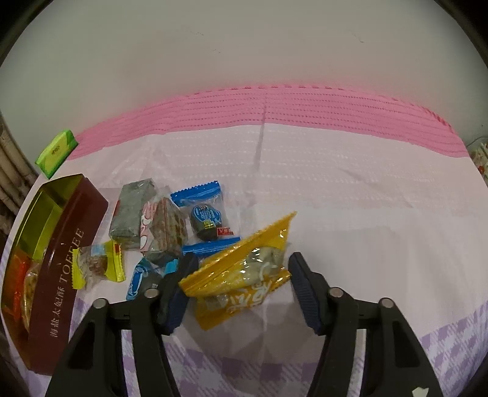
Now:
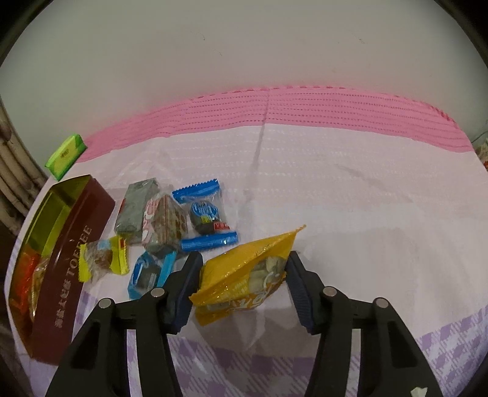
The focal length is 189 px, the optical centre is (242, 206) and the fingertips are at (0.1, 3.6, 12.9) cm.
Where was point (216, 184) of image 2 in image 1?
[217, 187]
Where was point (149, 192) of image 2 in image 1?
[146, 193]
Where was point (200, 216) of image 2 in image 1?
[203, 222]
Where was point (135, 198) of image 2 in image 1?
[130, 200]
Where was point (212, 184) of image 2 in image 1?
[212, 187]
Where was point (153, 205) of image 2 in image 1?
[151, 209]
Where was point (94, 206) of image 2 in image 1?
[86, 207]
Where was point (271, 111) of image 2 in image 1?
[270, 111]
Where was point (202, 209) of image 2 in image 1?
[204, 214]
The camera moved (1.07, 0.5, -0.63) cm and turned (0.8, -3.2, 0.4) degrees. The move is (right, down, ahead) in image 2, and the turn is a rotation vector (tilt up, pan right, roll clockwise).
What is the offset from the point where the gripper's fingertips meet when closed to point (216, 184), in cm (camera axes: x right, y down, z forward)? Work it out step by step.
Match in image 1: (217, 187)
Lens distortion: small
Without the rotation = (217, 187) rotated by (-0.8, 3.2, -0.4) degrees = (228, 190)
Shift in x = 228 - 216 = 12 px
Pixels from centre = 228 - 242 = -14 px
Depth = (focal length * move right - pixels from centre * move ahead) / shift = (189 * 1.07 - (-14) * (-0.63)) / 12 = (202.23 - 8.82) / 12 = 193.41 / 12 = 16.1 cm
Right of the camera = (x - centre x) * depth / focal length = (216 - 242) * 16.1 / 189 = -2.2 cm
Down from the camera = (y - centre y) * depth / focal length = (184 - 206) * 16.1 / 189 = -1.9 cm
Offset = (right, down, depth) - fingertips = (-2.2, -1.9, 16.1) - (0.1, 3.6, 12.9) = (-2.3, -5.5, 3.2) cm
Between the fingers? no
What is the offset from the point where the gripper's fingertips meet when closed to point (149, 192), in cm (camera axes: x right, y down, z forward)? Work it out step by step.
Match in image 1: (146, 193)
Lens distortion: too large to triangulate
Depth by eye: about 16.3 cm
Right of the camera: about -8.8 cm
Down from the camera: about -1.4 cm
Offset = (right, down, depth) - fingertips = (-8.8, -1.4, 16.3) - (0.1, 3.6, 12.9) = (-8.9, -5.0, 3.4) cm
Between the fingers? no
